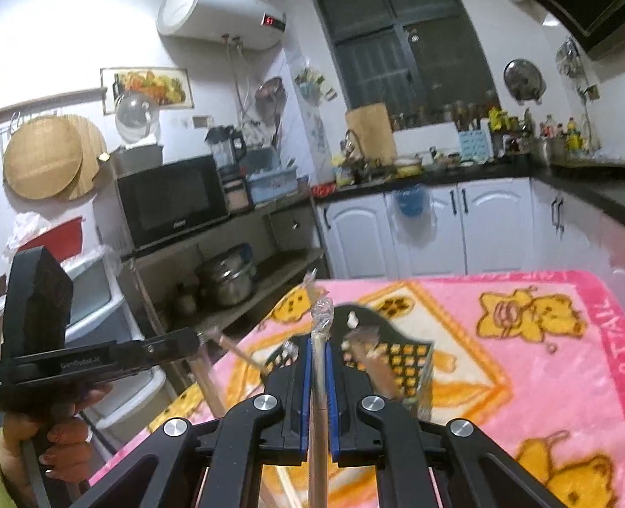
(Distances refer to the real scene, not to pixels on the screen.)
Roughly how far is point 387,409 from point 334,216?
170.1 centimetres

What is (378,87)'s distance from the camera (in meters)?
1.992

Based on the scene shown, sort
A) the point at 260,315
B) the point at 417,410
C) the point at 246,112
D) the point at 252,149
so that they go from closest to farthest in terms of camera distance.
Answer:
the point at 417,410 → the point at 260,315 → the point at 252,149 → the point at 246,112

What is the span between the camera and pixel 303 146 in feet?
6.482

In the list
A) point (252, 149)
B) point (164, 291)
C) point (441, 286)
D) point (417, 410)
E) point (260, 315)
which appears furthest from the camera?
point (252, 149)

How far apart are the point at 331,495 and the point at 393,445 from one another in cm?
26.2

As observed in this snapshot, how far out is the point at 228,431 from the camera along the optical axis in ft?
0.205

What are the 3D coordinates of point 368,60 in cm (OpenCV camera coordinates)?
(44.3, -159.8, 194.2)

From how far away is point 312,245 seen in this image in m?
1.868

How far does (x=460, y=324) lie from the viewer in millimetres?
451

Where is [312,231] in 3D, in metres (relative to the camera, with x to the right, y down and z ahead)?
(0.000, -0.143, 1.828)

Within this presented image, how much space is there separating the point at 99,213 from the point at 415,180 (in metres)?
1.507

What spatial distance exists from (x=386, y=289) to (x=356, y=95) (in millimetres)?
1978

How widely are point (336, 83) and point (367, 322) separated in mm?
2196

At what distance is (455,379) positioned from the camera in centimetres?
33.8

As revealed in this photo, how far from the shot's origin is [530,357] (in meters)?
0.310

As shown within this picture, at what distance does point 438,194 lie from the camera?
1.401 metres

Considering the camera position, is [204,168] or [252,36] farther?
[252,36]

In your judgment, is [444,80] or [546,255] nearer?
[546,255]

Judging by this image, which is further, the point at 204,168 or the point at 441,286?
the point at 204,168

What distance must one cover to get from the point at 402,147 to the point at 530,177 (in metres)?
0.977

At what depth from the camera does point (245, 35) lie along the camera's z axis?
1.476 metres

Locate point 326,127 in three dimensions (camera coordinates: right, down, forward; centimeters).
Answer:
(10.7, -100.1, 212.8)
